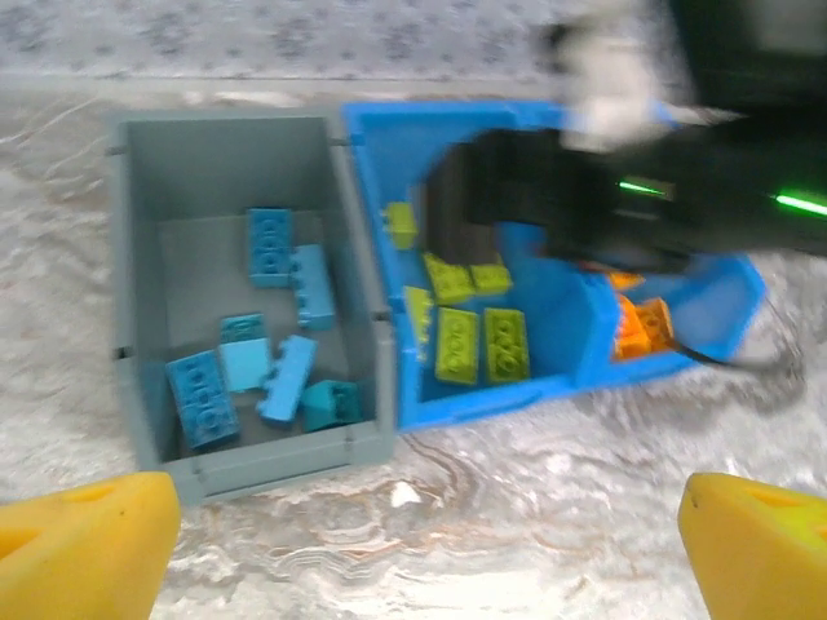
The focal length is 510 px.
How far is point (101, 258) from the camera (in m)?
0.403
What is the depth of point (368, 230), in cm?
34.0
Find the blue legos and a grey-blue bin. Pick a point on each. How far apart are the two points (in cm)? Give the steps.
Blue legos: at (270, 246), depth ≈ 42.0 cm
Grey-blue bin: at (220, 155), depth ≈ 37.4 cm
Offset in the image plane ≈ 6.6 cm
Depth offset = 42.0 − 37.4 = 4.6 cm
Distance = √(offset in the image plane² + depth offset²) = √(6.6² + 4.6²) = 8.0 cm
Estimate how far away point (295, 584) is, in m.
0.339
